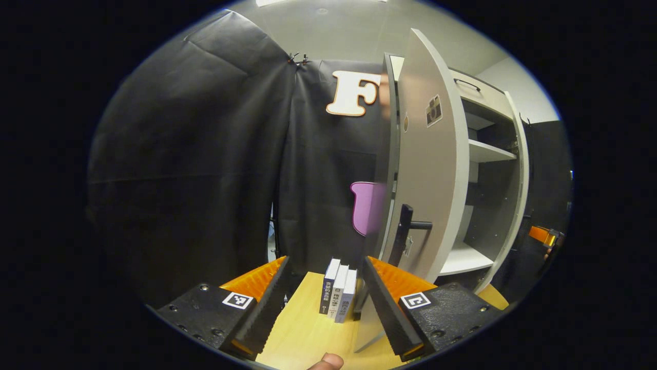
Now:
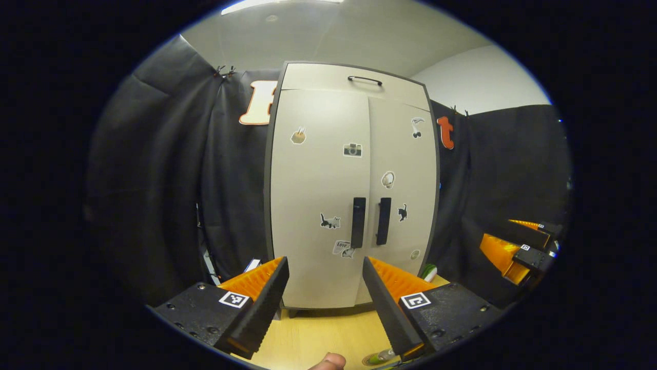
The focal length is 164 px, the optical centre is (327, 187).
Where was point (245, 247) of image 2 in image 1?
[317, 244]
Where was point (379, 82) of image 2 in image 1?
[477, 88]
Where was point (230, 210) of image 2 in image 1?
[310, 204]
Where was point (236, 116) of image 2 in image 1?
[321, 105]
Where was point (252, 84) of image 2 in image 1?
[334, 74]
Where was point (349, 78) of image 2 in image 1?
[454, 80]
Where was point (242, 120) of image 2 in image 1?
[329, 109]
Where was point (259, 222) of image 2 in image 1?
[341, 218]
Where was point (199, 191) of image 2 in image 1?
[277, 182]
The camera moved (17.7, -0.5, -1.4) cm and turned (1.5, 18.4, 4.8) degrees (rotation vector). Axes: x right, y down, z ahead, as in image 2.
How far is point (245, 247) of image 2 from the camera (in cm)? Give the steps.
Same point in image 1: (317, 244)
Lens distortion: too large to triangulate
Estimated depth ≈ 74.0 cm
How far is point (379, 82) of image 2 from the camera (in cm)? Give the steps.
Same point in image 1: (477, 88)
Lens distortion: too large to triangulate
Estimated depth ≈ 40.1 cm
